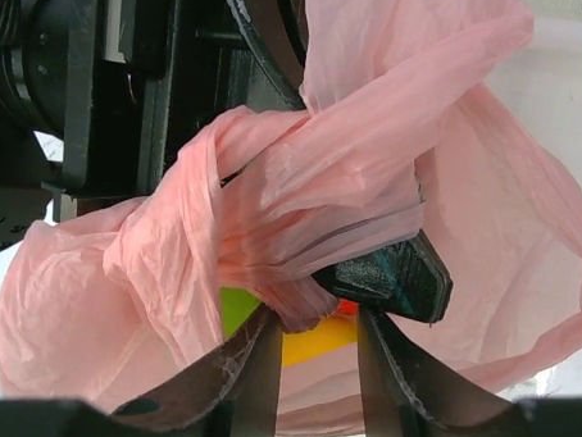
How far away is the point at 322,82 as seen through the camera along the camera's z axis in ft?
0.397

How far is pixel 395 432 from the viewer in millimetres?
70

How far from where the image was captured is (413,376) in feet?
0.283

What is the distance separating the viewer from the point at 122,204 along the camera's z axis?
0.148 metres

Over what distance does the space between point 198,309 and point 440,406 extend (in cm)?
7.1

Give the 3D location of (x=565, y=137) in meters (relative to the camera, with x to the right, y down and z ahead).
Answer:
(0.176, -0.052, 0.310)

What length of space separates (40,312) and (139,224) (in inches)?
1.80

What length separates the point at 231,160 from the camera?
0.411 feet

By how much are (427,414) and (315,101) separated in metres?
0.079

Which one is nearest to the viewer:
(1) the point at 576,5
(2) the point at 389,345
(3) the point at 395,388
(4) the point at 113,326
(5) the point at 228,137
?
(3) the point at 395,388

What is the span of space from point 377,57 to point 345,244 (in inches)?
1.83

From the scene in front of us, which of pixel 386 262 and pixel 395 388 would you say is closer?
pixel 395 388

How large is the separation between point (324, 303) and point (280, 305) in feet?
0.040

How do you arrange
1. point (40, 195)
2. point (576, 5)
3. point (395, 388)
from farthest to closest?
1. point (576, 5)
2. point (40, 195)
3. point (395, 388)

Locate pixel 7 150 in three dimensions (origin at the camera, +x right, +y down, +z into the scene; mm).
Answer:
(-119, -28, 218)

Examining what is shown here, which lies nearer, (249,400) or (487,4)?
(249,400)

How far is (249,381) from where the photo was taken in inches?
3.45

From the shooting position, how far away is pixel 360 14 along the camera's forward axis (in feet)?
0.390

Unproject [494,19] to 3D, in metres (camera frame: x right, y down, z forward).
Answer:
(0.047, -0.046, 0.115)

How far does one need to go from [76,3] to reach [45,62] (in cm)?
3.7

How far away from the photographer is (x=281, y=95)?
131 mm

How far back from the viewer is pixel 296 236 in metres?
0.128

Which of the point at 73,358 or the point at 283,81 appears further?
the point at 73,358
